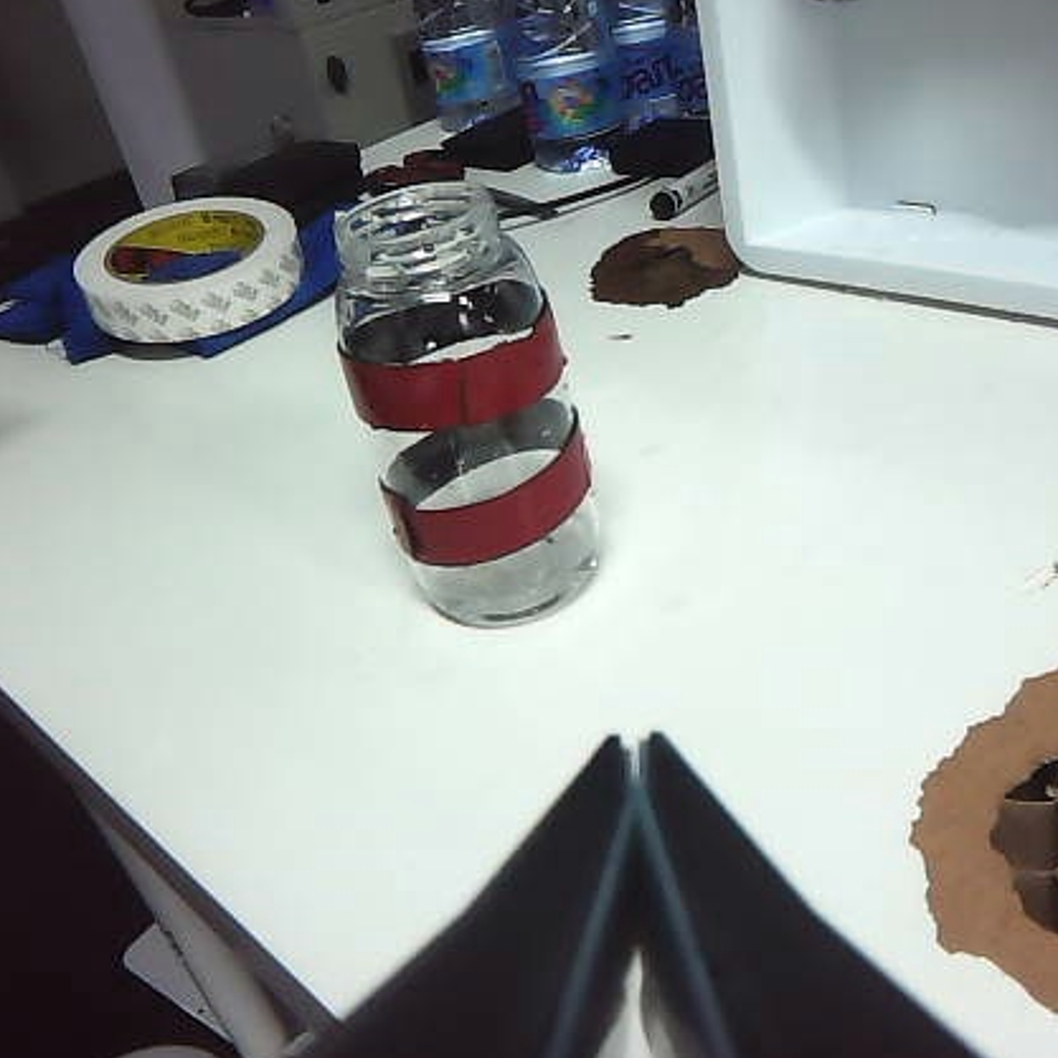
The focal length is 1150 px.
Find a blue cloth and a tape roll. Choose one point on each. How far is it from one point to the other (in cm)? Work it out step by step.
Blue cloth: at (49, 310), depth ≈ 66.1 cm
Tape roll: at (145, 285), depth ≈ 58.3 cm
Gap in the image plane ≈ 8.6 cm
Depth gap = 66.1 - 58.3 = 7.8 cm
Straight-line distance = √(gap in the image plane² + depth gap²) = √(8.6² + 7.8²) = 11.6 cm
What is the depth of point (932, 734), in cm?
29.8
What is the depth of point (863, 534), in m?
0.372
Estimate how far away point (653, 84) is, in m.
0.750
